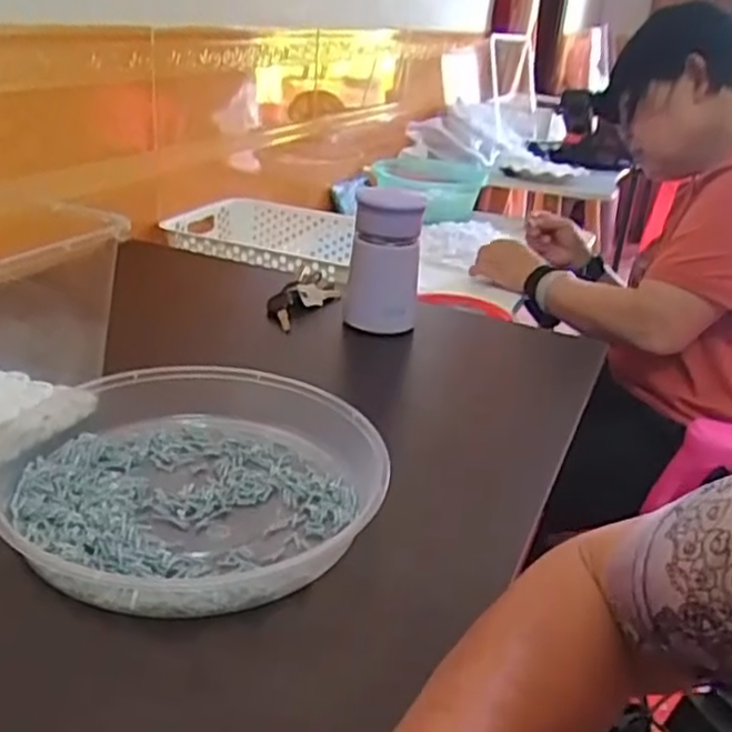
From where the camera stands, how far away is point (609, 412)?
42.40 inches

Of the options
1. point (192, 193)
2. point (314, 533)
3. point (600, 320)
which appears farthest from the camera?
point (192, 193)

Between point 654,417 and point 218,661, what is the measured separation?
837mm

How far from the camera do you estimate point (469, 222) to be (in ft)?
5.095

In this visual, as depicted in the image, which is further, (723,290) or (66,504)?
(723,290)

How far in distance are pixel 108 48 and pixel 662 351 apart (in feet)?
2.648

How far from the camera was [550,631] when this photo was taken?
0.324 metres

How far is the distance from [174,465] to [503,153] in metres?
1.596

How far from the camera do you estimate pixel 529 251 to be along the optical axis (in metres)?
1.249

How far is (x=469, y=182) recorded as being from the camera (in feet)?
5.660

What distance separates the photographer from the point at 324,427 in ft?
1.824

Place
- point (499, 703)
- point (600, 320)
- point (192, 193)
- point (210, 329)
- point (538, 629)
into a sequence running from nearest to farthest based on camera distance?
point (499, 703) → point (538, 629) → point (210, 329) → point (600, 320) → point (192, 193)

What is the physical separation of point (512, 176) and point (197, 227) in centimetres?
93.4

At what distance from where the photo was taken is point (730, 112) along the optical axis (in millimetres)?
1144

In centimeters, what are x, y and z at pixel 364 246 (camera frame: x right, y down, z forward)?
(-0.1, -11.6, 75.2)

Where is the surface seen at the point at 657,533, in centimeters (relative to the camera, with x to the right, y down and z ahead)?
(12.2, 7.0, 32.5)

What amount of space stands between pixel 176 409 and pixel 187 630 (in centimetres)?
22.2

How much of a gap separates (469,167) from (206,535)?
149.2cm

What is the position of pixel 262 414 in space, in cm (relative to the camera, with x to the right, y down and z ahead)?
(-7.8, 3.7, 58.1)

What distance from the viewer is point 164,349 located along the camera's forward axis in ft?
3.195

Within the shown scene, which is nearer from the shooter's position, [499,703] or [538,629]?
[499,703]

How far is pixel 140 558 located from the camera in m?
0.423

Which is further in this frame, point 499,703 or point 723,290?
point 723,290
